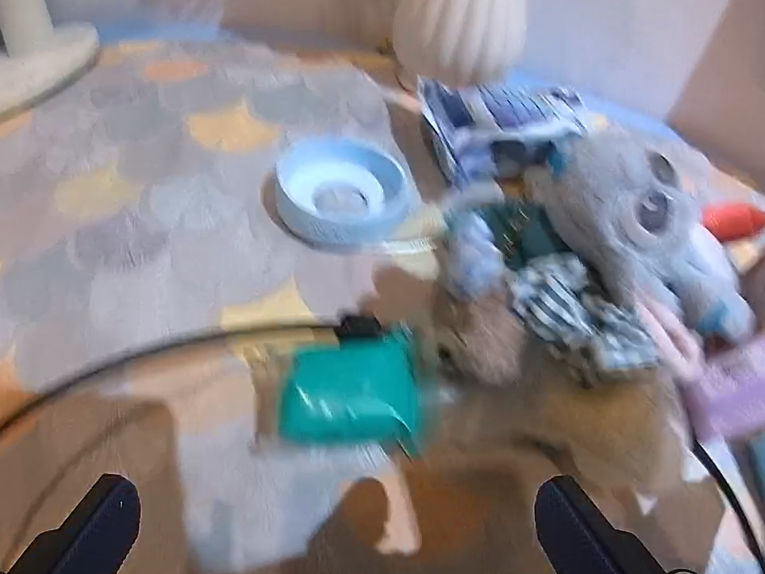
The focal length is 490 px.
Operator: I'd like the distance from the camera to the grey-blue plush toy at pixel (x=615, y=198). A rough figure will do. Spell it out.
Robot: Sixteen centimetres.
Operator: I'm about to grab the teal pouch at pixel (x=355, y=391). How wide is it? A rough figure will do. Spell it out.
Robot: Five centimetres.
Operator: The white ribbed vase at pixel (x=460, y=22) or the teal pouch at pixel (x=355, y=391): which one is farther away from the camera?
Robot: The white ribbed vase.
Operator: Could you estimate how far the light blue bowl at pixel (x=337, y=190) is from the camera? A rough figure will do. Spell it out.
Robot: Twenty-six centimetres.
